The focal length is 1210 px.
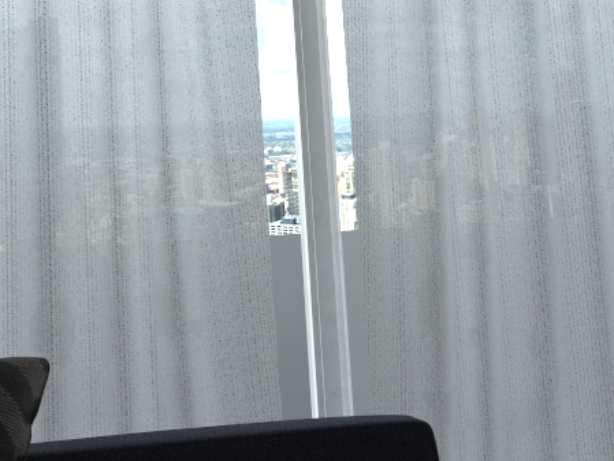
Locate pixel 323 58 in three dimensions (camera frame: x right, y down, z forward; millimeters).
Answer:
(36, -387, 2701)

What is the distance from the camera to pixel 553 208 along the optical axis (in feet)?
8.48

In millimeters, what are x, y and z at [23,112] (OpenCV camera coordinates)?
(-585, -246, 2549)

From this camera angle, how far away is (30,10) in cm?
253

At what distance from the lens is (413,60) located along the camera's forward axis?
257 centimetres

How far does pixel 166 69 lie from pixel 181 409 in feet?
2.28

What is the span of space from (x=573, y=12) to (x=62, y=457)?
1.47 metres

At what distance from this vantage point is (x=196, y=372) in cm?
250

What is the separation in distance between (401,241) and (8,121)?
2.82 ft

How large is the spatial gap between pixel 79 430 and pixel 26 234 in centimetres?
41

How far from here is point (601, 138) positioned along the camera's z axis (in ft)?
8.67

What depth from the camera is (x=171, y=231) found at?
8.21 feet

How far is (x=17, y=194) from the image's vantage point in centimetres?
256

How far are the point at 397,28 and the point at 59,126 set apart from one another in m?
0.75

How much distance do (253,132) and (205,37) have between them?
8.9 inches

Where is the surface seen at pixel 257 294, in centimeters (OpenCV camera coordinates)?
(-10, 13, 255)

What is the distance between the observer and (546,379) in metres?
2.52

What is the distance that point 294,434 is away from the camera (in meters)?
1.89
